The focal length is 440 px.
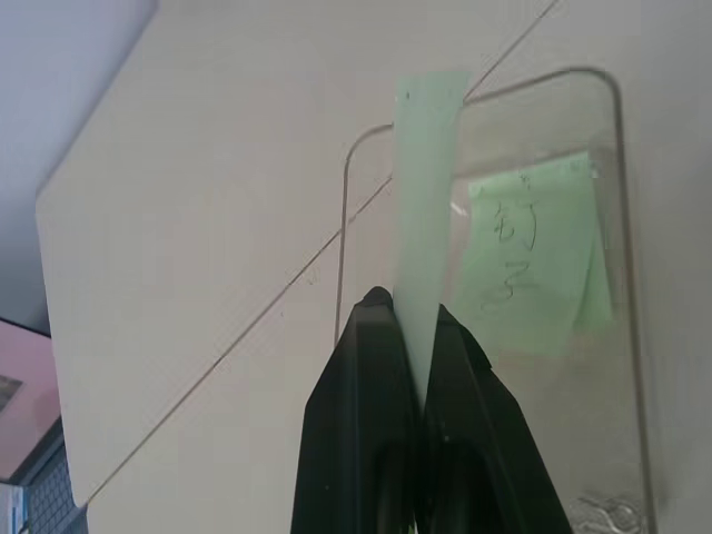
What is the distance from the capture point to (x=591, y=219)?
174 millimetres

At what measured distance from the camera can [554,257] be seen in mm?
174

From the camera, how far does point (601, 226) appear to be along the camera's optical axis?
0.173m

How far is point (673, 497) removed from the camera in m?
0.142

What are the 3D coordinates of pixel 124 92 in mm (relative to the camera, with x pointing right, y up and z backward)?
(-261, 200, -486)

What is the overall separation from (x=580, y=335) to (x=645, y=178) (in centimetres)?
6.6

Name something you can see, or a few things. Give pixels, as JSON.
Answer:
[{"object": "note", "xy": [428, 211]}]

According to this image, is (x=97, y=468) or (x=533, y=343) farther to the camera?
(x=97, y=468)

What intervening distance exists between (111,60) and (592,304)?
556mm

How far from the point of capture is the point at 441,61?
0.239 m

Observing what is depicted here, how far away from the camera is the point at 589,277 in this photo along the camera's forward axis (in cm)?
16.9

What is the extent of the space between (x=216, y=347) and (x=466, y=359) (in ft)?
0.859

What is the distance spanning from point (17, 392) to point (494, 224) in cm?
70.7

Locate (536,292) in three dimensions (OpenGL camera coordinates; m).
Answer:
(0.072, -0.009, -0.174)

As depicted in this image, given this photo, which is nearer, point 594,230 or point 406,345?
point 406,345

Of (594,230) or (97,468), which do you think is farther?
(97,468)

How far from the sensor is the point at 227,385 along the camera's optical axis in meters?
0.286

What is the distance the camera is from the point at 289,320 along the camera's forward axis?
26.5cm
